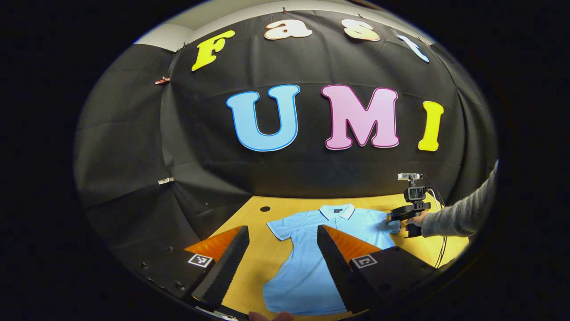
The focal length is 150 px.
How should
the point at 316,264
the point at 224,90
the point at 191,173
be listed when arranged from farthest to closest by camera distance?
1. the point at 191,173
2. the point at 224,90
3. the point at 316,264

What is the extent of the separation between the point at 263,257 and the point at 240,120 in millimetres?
635

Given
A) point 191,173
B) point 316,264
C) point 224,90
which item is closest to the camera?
point 316,264

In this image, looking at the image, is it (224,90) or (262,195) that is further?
(262,195)

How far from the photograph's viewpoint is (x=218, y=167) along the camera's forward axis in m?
0.734

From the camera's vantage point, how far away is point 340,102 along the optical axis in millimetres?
494

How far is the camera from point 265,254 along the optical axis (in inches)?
15.40

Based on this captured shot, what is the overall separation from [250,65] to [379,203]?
38.72 inches

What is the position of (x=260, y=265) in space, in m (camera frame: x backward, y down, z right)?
(-0.339, 0.370, -0.074)

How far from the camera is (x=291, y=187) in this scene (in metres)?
0.728

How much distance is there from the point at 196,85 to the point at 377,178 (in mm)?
1091

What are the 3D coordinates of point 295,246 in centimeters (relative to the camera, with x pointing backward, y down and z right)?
(-41.7, 32.8, 4.1)

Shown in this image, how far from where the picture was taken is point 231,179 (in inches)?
30.24

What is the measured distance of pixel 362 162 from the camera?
1.910 feet

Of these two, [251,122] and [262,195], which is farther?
[262,195]

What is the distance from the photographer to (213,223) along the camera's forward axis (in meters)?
0.766

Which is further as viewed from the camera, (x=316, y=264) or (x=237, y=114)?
(x=237, y=114)

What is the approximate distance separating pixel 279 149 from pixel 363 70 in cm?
57.3

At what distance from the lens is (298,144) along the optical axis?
2.005 ft

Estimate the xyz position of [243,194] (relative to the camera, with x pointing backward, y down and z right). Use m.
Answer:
(-0.834, 0.217, -0.251)

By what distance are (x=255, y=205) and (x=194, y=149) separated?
1.618 ft

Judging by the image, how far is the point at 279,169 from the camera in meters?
0.688

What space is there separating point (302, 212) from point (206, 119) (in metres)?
0.714
